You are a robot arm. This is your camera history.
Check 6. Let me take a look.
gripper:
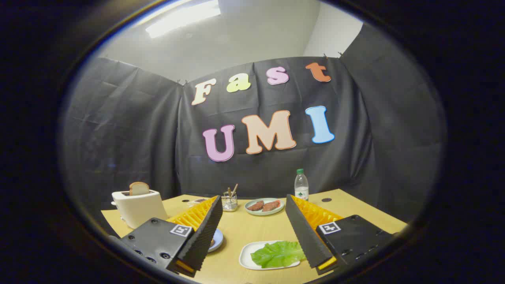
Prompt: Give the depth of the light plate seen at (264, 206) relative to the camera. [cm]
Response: Approx. 59.1 centimeters

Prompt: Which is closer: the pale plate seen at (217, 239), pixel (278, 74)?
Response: The pale plate seen at (217, 239)

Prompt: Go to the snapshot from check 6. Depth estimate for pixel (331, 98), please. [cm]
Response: Approx. 84.6 centimeters

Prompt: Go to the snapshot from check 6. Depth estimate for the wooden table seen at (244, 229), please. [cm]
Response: Approx. 41.0 centimeters

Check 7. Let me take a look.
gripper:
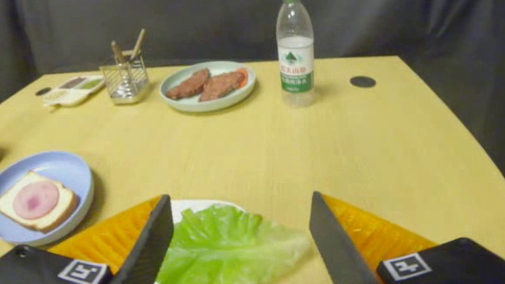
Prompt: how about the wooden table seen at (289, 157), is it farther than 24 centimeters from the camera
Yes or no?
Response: Yes

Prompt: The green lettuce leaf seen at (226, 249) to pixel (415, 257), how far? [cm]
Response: Approx. 23.7 centimeters

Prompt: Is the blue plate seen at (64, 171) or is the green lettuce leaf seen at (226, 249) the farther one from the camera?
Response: The blue plate

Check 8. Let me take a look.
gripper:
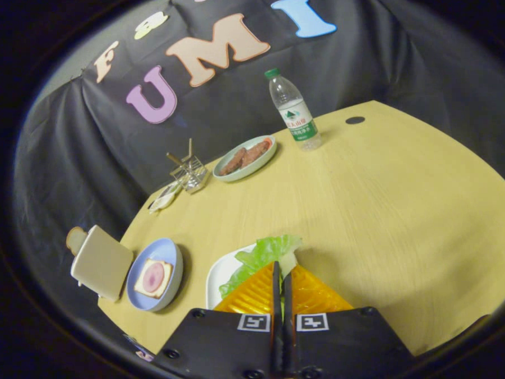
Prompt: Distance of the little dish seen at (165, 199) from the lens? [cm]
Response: Approx. 67.1 centimeters

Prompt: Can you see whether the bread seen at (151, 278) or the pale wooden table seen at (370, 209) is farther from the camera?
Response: The bread

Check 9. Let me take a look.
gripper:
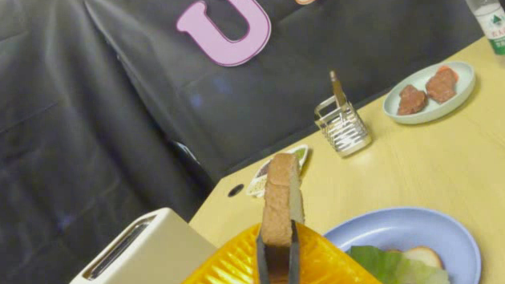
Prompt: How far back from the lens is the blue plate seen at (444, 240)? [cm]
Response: Approx. 17.8 centimeters

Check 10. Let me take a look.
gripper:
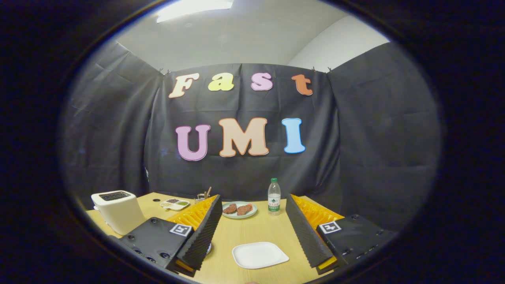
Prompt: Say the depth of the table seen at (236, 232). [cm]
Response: Approx. 41.9 centimeters

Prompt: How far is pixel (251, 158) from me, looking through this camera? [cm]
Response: Approx. 95.5 centimeters

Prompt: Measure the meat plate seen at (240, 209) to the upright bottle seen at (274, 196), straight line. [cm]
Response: Approx. 22.0 centimeters

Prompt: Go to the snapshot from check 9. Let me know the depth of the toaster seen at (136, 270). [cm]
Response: Approx. 23.4 centimeters

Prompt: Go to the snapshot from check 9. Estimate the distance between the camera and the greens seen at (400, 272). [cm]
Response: Approx. 17.3 centimeters

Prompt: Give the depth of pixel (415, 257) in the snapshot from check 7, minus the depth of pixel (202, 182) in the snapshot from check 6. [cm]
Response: -96.4 centimeters

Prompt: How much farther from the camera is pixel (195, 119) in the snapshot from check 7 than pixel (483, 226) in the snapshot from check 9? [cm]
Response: 35.9 centimeters

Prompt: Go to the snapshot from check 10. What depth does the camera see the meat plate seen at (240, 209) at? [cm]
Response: Approx. 62.7 centimeters

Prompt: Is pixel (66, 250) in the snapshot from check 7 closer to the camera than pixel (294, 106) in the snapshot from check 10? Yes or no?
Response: Yes

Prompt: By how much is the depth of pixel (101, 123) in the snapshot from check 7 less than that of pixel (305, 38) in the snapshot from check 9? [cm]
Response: 20.2 centimeters

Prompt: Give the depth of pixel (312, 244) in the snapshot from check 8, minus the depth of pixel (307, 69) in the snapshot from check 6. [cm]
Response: -70.1 centimeters

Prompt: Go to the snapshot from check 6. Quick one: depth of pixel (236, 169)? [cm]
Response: Approx. 98.5 centimeters

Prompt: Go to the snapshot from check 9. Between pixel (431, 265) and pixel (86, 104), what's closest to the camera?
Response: Pixel (431, 265)

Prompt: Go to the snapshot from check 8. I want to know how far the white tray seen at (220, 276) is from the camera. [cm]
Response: Approx. 25.0 centimeters

